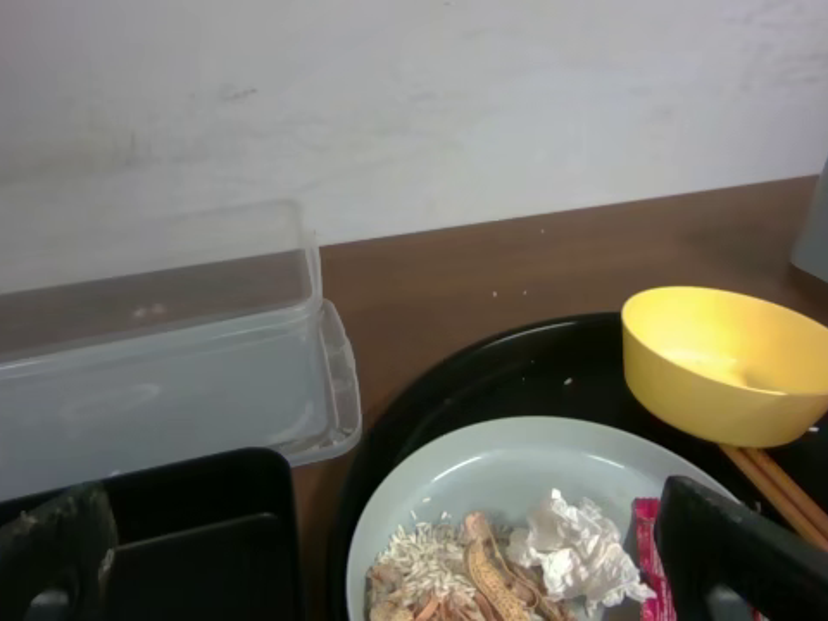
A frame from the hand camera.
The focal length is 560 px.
Query: Would the tub at (97, 370) be on the right or left hand side of a person looking over the camera's shoulder?
Result: left
Query: When adding a border on one side to centre the bowl at (733, 364), which side gets the border, right or left?
Result: right
Query: Want the tub at (97, 370) closer to the image centre? Push it from which side, right or left?
Result: left
